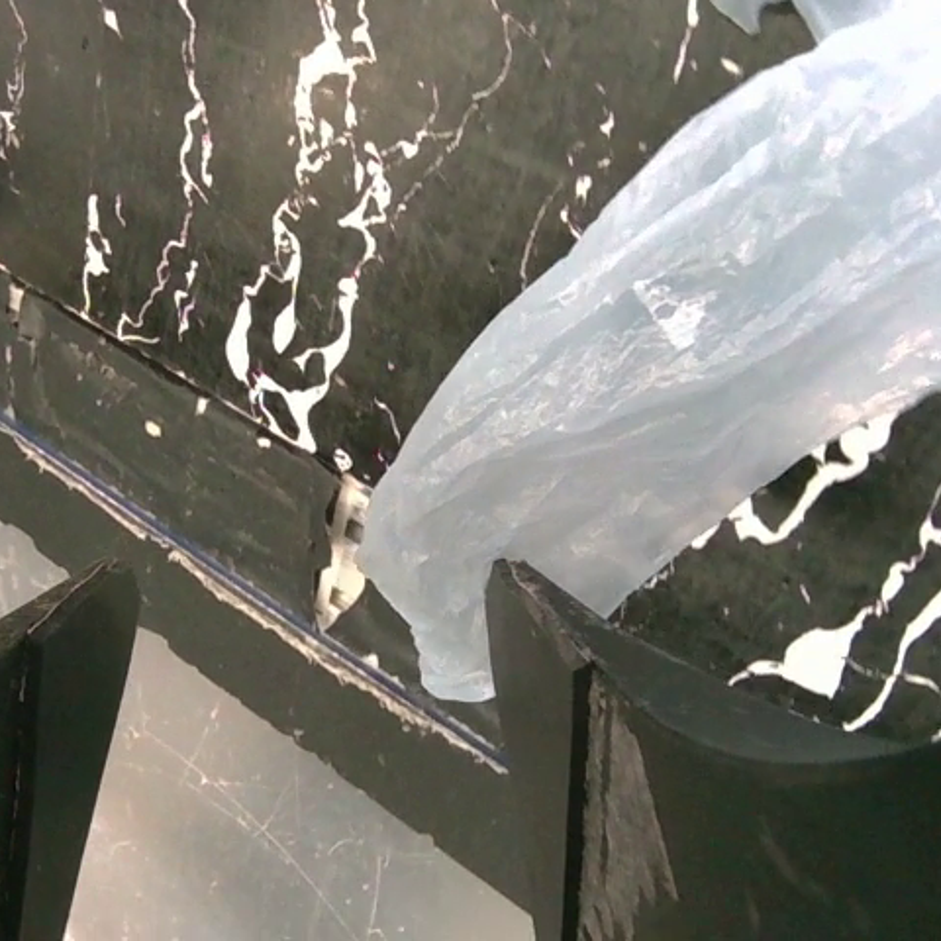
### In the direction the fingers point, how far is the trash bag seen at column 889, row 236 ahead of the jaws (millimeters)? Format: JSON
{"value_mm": 44}

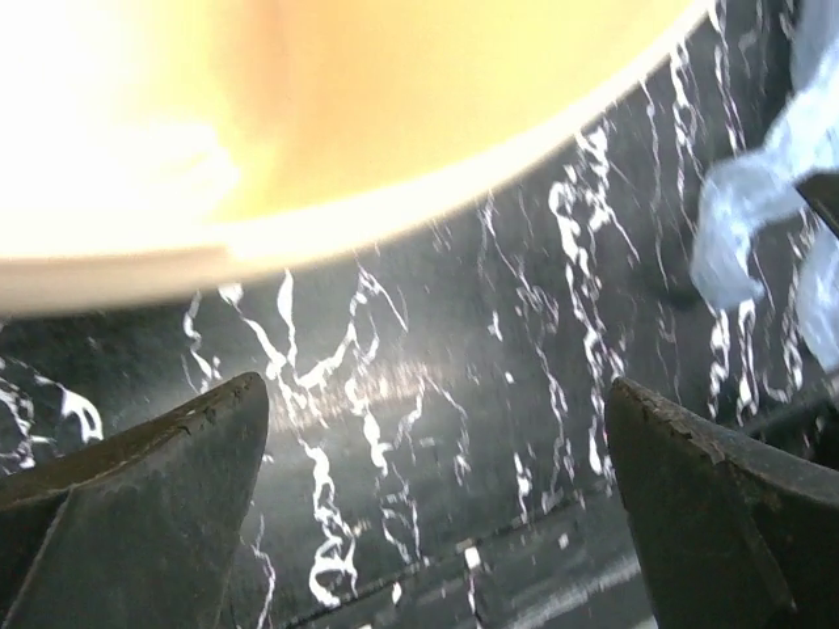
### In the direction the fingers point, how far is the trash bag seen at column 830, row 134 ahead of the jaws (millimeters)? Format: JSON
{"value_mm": 308}

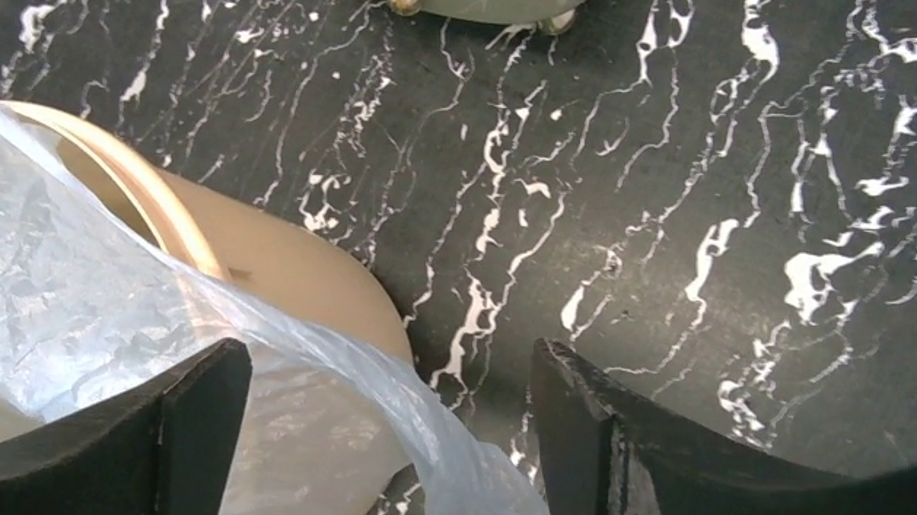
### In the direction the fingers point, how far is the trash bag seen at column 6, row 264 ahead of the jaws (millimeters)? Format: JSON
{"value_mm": 43}

